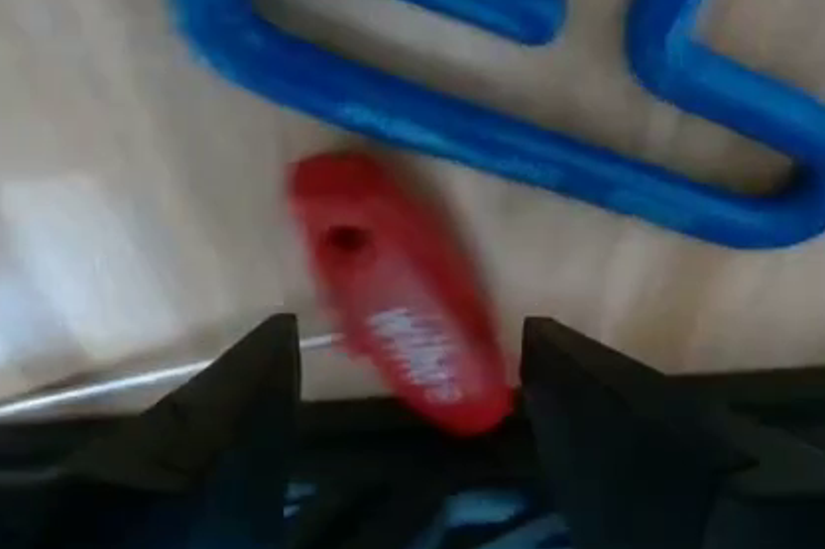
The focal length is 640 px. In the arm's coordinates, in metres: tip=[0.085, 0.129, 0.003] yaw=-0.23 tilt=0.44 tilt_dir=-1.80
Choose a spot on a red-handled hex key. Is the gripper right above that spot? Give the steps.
Red-handled hex key: pixel (395, 306)
Where the gripper would land: (412, 315)
Offset right in the image ≈ -0.003 m
Offset up in the image ≈ 0.002 m
Image right, in the arm's axes = (cos(yaw), sin(yaw)) = (cos(-0.23), sin(-0.23)) = (0.974, -0.228)
Image up, in the arm's axes = (-sin(yaw), cos(yaw)) = (0.228, 0.974)
Move = offset right * image right + offset up * image up = -0.003 * (0.974, -0.228) + 0.002 * (0.228, 0.974) = (-0.002, 0.003) m
New position = tip + move = (0.085, 0.129) + (-0.002, 0.003) = (0.083, 0.132) m
Distance to move = sqrt((-0.002)^2 + 0.003^2) = 0.004 m
Lined up (within 0.02 m)? 0.004 < 0.02, so yes
